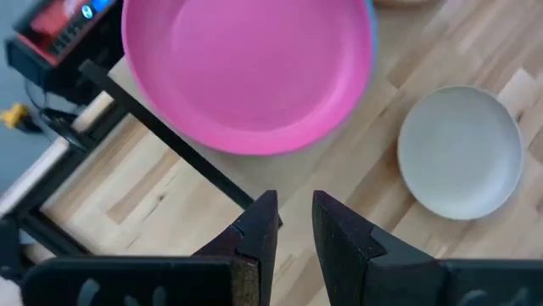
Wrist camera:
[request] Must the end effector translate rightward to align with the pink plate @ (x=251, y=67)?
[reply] no
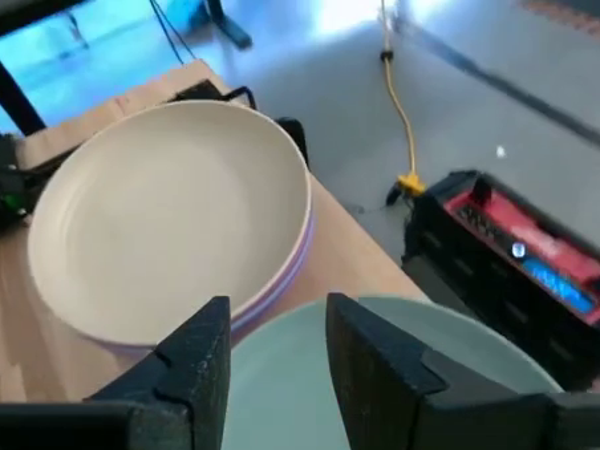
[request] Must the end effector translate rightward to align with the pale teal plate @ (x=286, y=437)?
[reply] yes
